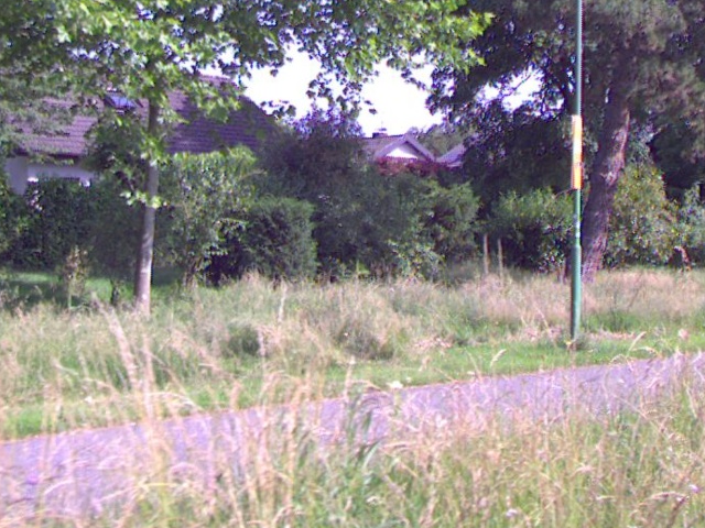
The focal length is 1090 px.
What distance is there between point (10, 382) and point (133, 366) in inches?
48.2

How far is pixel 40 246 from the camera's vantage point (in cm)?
2780

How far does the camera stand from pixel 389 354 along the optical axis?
40.2 ft

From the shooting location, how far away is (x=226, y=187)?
2150cm

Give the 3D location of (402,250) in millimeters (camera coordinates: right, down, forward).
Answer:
(918, -258, 21003)

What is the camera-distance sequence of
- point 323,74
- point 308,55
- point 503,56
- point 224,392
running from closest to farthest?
1. point 224,392
2. point 308,55
3. point 323,74
4. point 503,56

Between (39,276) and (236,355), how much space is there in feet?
43.6

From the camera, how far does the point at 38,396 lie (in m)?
9.03

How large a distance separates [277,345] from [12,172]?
23530 mm

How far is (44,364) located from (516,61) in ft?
92.9

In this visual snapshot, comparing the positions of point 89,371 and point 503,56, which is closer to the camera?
point 89,371

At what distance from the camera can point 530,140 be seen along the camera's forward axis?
3431 centimetres

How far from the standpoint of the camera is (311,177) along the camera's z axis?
83.1 feet

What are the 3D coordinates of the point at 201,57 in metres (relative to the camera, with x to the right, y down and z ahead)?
(-1.85, -2.40, 13.02)

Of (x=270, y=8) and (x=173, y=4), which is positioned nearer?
(x=173, y=4)

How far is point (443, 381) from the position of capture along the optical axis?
35.6 feet

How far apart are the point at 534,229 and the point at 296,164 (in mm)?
6275

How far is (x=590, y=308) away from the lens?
626 inches

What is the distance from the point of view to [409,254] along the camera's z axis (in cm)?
2137

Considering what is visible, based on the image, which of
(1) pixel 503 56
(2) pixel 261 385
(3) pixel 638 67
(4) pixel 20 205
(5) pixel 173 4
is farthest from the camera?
(1) pixel 503 56

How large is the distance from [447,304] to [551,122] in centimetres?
1880

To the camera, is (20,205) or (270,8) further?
(20,205)

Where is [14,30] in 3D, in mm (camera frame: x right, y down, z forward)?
(-4873, -3240, 15241)
